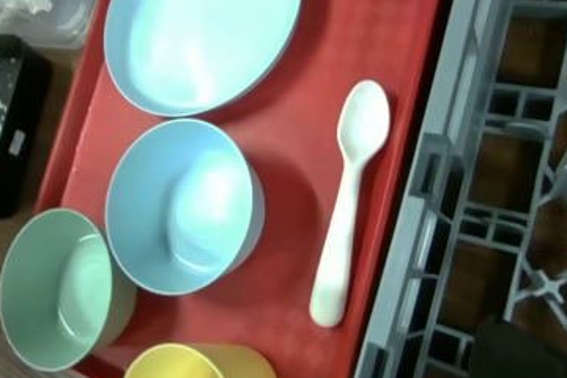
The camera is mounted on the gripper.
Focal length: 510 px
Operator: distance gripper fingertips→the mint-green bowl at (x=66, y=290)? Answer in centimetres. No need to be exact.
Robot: 37
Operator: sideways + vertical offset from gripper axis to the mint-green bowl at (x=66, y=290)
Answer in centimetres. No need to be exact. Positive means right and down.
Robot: (-14, 21)
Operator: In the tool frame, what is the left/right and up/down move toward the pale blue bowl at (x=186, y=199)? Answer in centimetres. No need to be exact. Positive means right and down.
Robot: (-3, 12)
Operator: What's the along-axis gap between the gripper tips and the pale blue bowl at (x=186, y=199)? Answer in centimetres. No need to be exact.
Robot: 27
